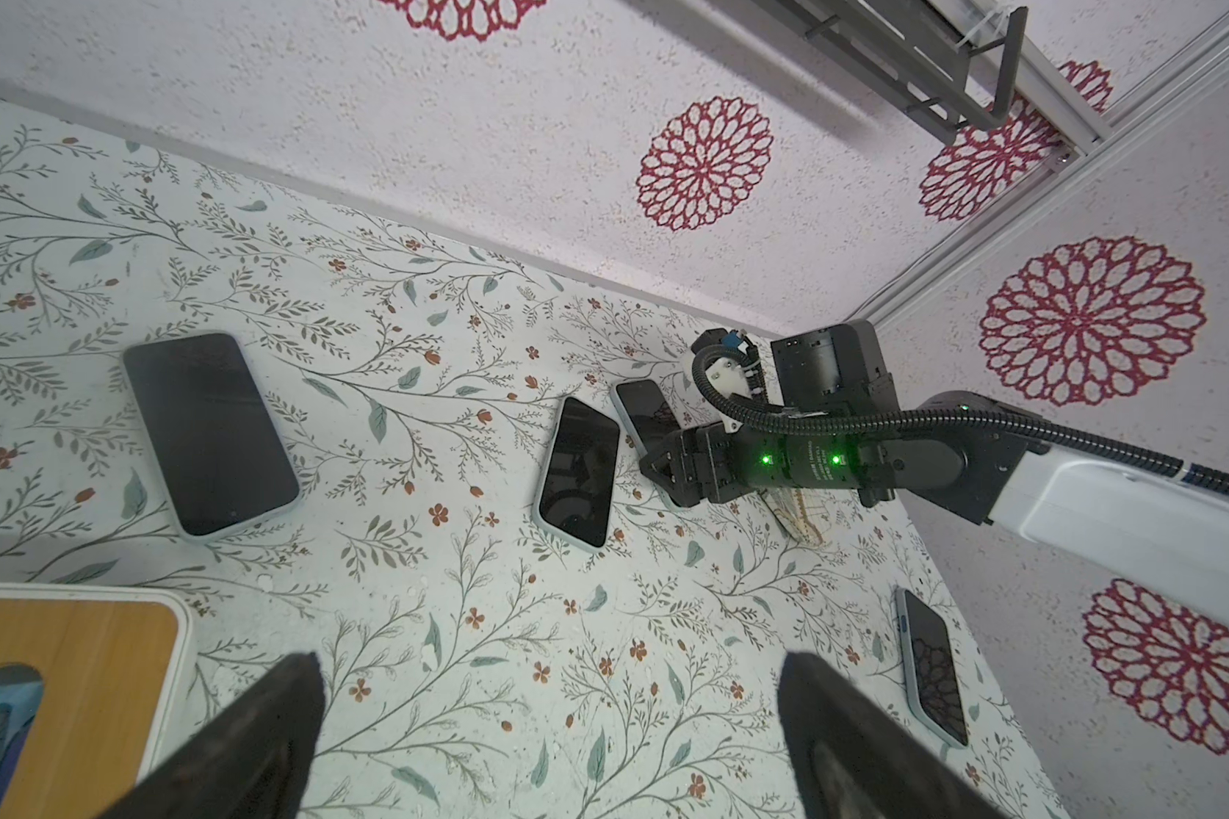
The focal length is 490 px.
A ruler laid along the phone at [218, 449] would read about 5.7 in.
